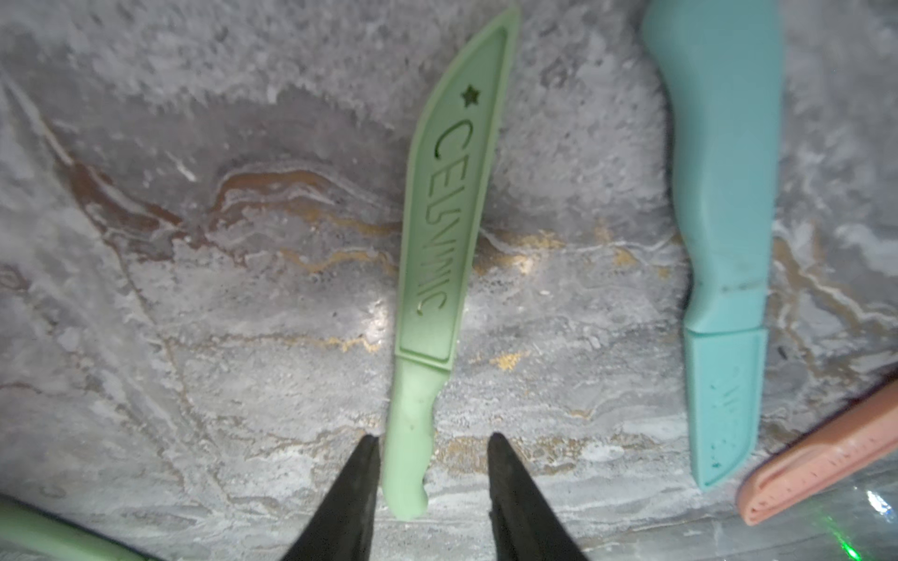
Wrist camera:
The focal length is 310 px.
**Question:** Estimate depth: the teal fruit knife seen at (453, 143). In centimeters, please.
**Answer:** Approx. 7 centimeters

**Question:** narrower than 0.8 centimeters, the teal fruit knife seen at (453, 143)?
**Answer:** No

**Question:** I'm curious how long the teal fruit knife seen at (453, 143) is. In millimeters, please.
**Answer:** Approx. 160 millimeters

